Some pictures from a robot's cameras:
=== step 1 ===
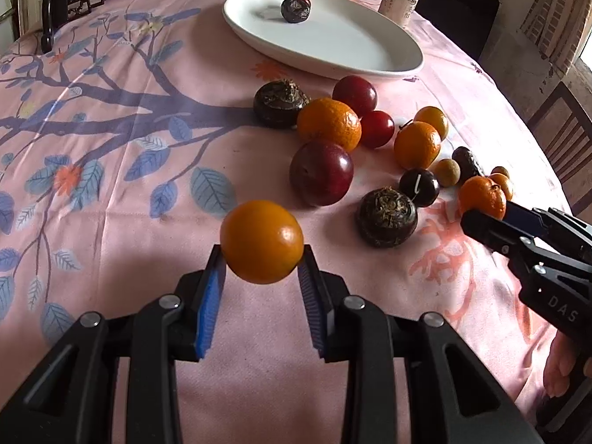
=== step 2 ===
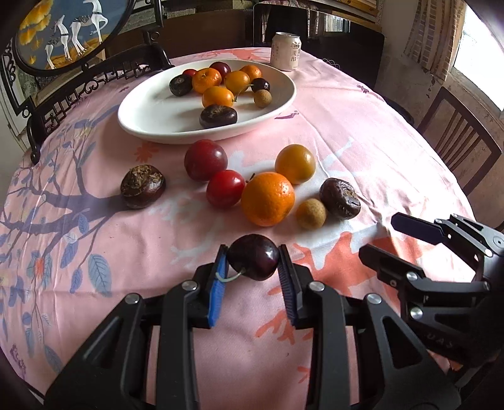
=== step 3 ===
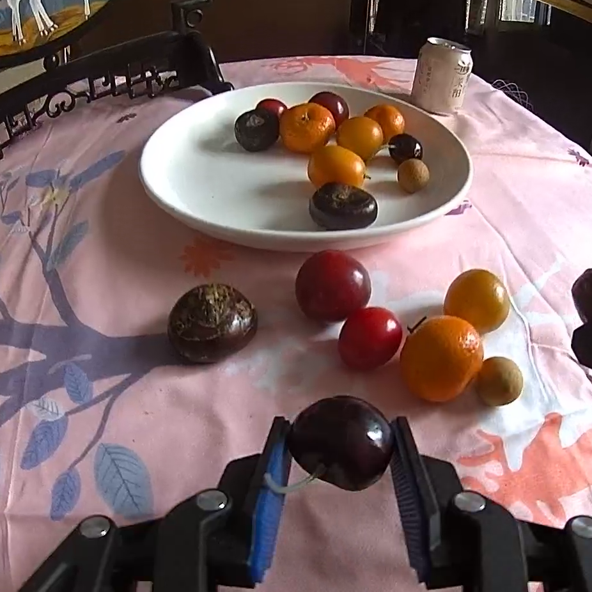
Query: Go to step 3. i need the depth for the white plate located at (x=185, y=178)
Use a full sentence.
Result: From the lens, the white plate located at (x=185, y=178) is about 10.7 in away.
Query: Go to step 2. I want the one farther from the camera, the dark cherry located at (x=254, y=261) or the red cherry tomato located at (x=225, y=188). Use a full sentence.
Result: As for the dark cherry located at (x=254, y=261) and the red cherry tomato located at (x=225, y=188), the farther away is the red cherry tomato.
